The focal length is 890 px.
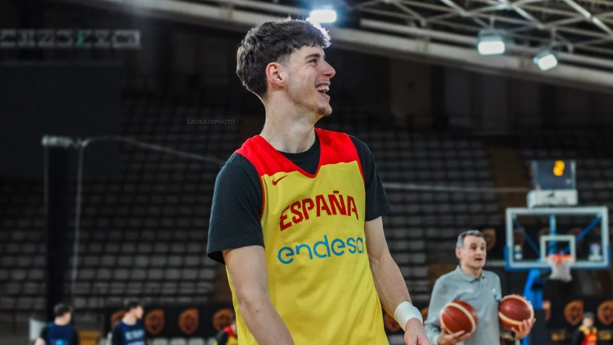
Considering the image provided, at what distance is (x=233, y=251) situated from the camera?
94.1 inches

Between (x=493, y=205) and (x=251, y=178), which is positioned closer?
(x=251, y=178)

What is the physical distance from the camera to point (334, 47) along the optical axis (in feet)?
69.0

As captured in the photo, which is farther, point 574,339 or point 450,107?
point 450,107

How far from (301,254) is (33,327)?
11.9 m

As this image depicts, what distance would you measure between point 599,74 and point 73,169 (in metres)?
10.9

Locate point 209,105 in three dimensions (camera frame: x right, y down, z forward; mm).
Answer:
(-2533, -1755, 23214)

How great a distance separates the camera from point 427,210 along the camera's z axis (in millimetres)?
21081

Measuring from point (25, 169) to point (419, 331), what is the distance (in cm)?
1202

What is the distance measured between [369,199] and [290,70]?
0.46 m

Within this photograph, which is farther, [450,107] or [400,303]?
[450,107]

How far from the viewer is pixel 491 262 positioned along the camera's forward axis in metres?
15.0

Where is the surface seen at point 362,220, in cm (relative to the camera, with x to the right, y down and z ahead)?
(16, 14, 260)

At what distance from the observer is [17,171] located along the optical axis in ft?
44.4

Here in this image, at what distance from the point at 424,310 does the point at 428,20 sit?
607cm

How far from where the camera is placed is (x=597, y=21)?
16.0 metres

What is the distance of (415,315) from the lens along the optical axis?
255cm

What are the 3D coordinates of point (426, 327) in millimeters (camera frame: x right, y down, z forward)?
(806, 1046, 5991)

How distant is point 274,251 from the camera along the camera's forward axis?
8.11ft

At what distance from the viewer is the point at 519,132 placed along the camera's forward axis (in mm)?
22999

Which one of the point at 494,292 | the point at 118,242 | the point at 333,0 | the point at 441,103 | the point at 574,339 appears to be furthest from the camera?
the point at 441,103

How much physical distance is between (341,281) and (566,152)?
67.7ft

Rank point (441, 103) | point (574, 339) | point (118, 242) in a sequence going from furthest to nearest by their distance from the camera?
point (441, 103)
point (118, 242)
point (574, 339)
